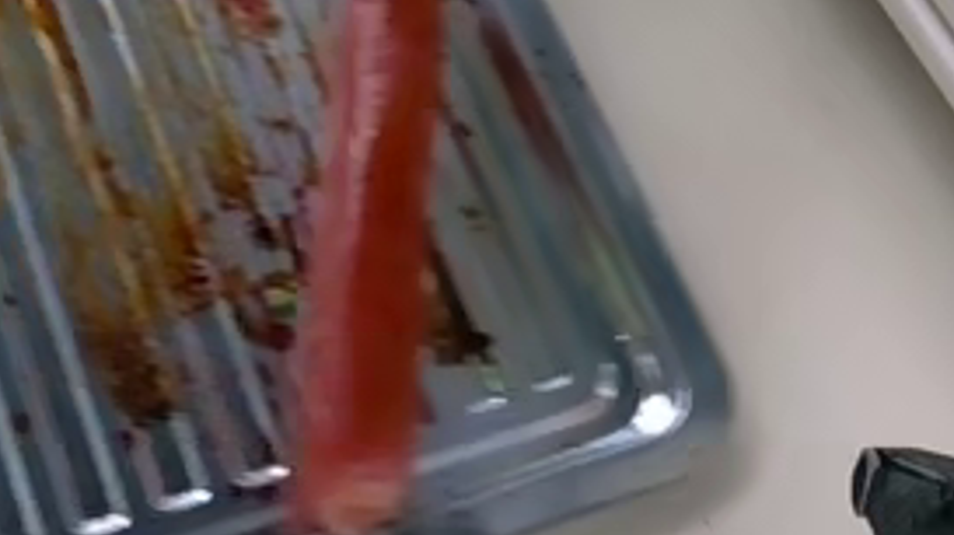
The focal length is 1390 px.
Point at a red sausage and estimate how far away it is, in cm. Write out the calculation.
Pixel: (365, 316)
Edges: (311, 229), (426, 237)
Size in the image = √((426 - 311)² + (237 - 229)²) = 115 px
True size ≈ 1.9 cm
Depth = focal length · true size / size in the image = 1390 · 1.9 / 115 = 23.0 cm
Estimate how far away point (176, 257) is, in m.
0.228
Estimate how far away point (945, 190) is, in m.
0.266
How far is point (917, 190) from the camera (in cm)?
26.6
